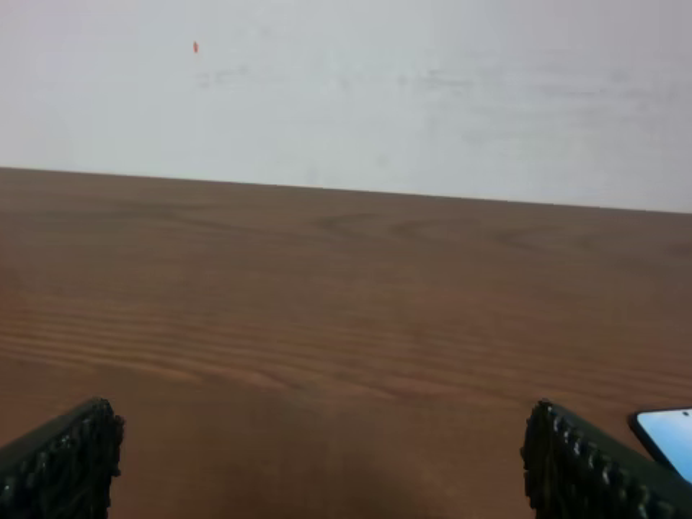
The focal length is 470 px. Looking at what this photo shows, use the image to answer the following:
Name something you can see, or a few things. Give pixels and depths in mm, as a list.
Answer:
- white wall (365, 87): 554 mm

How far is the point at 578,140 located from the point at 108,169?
605mm

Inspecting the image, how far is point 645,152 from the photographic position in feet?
1.90

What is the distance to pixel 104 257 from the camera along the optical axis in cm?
44.8

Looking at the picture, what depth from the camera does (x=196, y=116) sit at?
58.0cm

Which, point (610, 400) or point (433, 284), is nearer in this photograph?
point (610, 400)

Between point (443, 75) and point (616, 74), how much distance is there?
19.2cm

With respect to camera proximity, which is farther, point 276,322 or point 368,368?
point 276,322

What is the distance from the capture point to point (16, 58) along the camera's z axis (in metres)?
0.55

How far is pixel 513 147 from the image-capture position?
0.58m

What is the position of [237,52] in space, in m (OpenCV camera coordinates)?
(-0.128, -0.242, 0.541)

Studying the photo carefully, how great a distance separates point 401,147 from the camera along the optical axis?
0.59 m

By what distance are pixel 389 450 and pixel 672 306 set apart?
12.55 inches

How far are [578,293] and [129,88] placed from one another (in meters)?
0.56

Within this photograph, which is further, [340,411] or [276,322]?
[276,322]

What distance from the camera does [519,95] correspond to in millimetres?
551

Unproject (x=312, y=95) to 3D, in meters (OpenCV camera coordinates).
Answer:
(-0.041, -0.196, 0.561)

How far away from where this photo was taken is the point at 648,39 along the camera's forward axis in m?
0.52
